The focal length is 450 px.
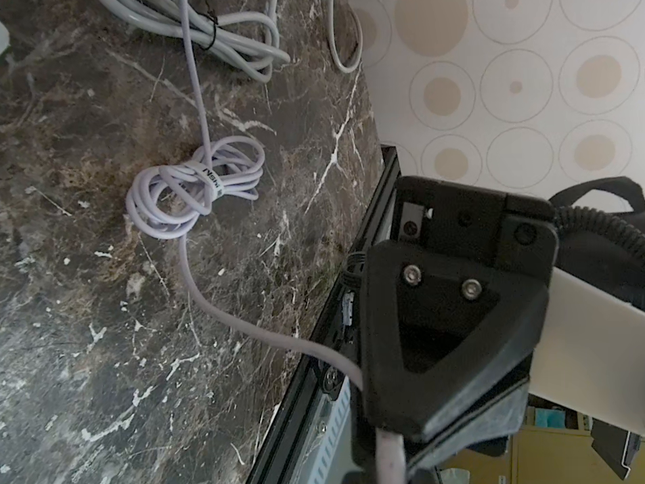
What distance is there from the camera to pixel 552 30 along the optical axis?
58.1 centimetres

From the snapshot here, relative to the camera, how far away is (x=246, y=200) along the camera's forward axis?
38.8 centimetres

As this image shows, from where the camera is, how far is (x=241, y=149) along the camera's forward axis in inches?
15.02

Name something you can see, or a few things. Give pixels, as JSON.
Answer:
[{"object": "white charging cable", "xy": [199, 185]}]

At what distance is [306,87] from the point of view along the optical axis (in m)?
0.484

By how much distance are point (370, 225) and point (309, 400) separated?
25.3cm

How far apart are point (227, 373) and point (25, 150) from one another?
19.8 centimetres

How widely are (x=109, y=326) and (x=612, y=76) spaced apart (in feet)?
2.180

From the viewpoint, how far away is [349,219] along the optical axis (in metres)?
0.581

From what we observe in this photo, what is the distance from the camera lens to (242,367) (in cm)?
38.0

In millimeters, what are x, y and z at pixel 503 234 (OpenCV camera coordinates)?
(67, -3, 158)

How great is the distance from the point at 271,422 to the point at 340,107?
1.139 ft

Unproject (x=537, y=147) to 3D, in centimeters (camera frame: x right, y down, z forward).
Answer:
(34.4, -14.2, 68.3)

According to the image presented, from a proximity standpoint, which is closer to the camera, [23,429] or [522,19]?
[23,429]

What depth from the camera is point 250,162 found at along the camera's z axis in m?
0.385

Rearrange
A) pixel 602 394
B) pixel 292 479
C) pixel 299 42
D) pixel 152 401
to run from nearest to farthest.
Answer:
1. pixel 602 394
2. pixel 152 401
3. pixel 292 479
4. pixel 299 42

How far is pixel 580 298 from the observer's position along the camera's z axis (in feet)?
0.521

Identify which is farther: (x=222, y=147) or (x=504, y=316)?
(x=222, y=147)
